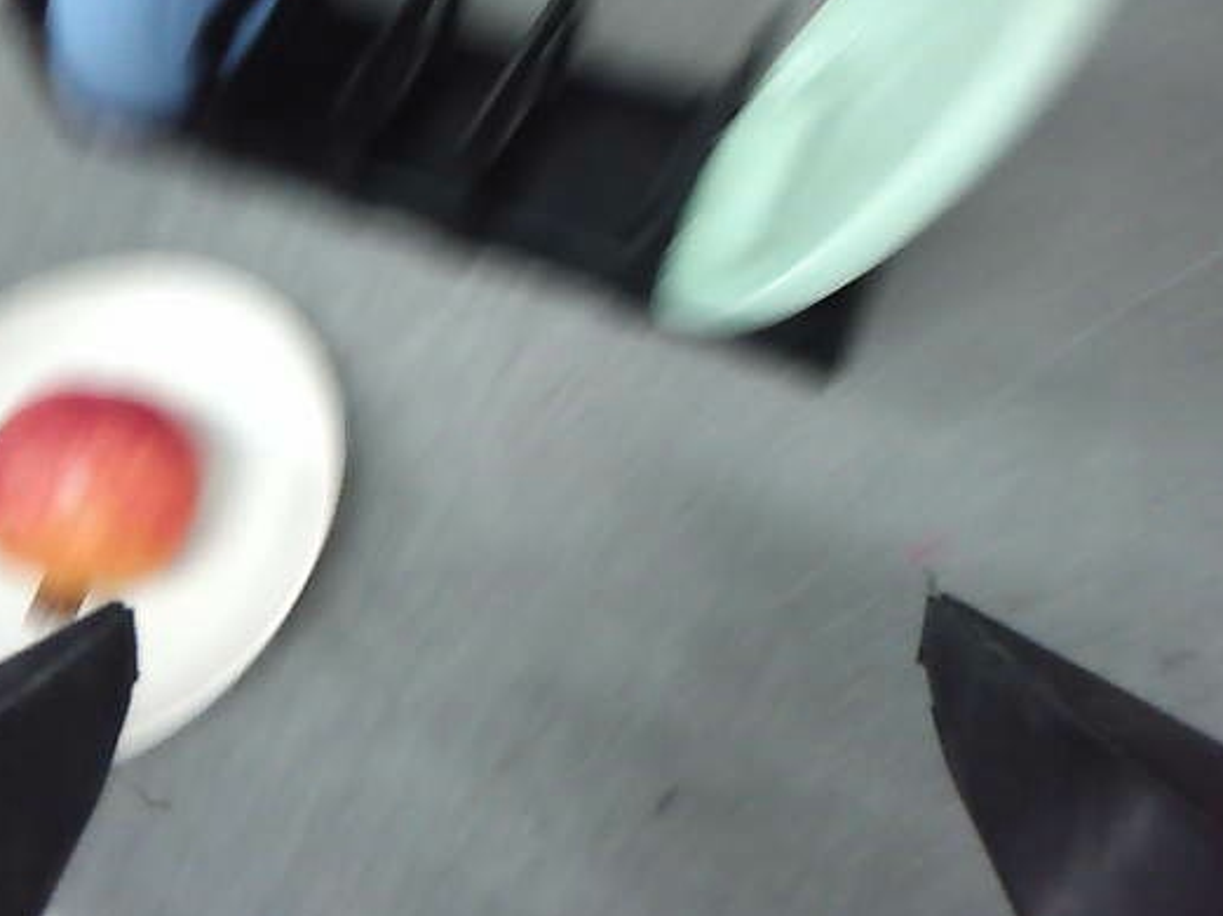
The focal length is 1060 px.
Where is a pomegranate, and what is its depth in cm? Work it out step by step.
Location: (90, 485)
Endpoints: (48, 394), (130, 583)
Size in the image = √((130 - 48)² + (583 - 394)²) = 206 px
True size ≈ 7.4 cm
Depth = focal length × true size / size in the image = 1060 × 7.4 / 206 = 38.1 cm
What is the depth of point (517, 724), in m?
0.38
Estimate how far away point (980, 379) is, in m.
0.43
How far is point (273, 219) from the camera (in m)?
0.50
